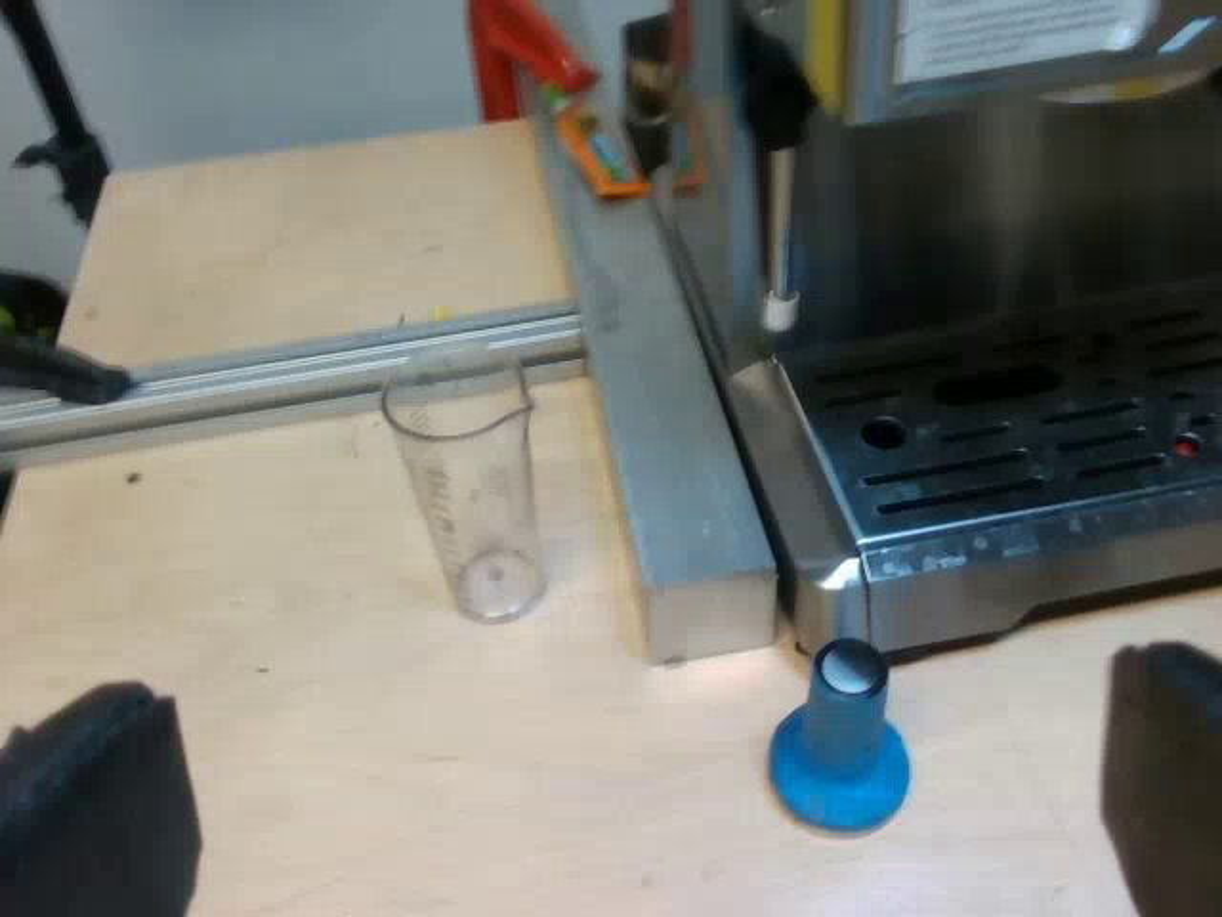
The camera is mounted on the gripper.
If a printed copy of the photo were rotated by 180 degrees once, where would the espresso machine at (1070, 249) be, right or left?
left
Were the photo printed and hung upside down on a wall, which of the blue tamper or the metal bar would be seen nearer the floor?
the metal bar
